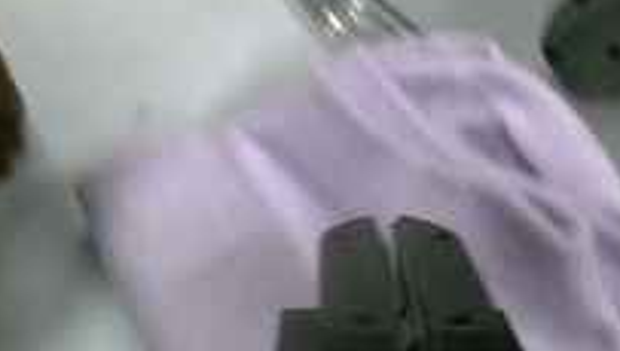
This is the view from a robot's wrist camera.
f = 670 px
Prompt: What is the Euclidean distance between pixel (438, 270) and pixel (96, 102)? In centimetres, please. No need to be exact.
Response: 9 centimetres

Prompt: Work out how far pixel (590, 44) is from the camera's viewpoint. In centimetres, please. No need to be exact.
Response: 13 centimetres

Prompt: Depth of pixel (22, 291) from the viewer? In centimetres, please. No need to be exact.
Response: 12 centimetres

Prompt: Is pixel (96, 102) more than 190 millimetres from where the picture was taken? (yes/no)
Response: No

